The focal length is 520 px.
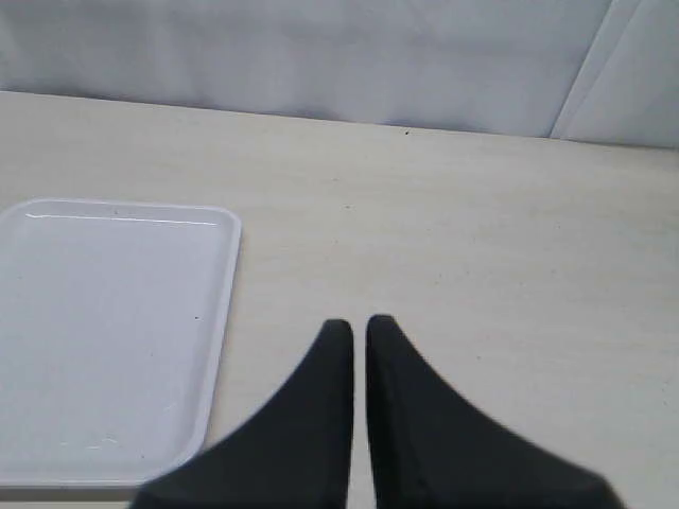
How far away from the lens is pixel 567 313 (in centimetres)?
43.3

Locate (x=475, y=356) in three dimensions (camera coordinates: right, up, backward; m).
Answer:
(0.100, -0.090, -0.381)

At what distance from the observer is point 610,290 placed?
46.8cm

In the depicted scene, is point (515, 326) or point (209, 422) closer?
point (209, 422)

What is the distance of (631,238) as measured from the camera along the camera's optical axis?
1.774 ft

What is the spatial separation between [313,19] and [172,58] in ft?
0.612

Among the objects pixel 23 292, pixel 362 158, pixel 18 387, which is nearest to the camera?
pixel 18 387

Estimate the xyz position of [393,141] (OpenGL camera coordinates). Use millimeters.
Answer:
(71, 118, -676)

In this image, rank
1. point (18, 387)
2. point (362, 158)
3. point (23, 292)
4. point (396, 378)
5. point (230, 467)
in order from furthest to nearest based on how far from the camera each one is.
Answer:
point (362, 158) → point (23, 292) → point (18, 387) → point (396, 378) → point (230, 467)

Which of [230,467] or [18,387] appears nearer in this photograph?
[230,467]

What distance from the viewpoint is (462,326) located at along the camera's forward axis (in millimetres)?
406

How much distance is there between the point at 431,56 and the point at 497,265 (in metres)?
0.294

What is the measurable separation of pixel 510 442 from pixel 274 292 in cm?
35.4

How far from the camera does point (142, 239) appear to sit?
1.500ft

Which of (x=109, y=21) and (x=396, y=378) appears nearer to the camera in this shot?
(x=396, y=378)

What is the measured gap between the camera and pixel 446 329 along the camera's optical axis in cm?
40.2

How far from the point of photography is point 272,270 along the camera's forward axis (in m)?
0.437

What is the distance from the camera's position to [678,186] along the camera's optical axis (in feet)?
2.140

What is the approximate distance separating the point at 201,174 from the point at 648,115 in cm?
56.1

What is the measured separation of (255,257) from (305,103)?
307 millimetres

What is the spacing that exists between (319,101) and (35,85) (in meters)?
0.373

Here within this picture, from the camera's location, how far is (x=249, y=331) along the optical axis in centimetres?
38.0

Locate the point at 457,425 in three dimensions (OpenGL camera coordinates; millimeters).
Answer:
(17, -27, -74)
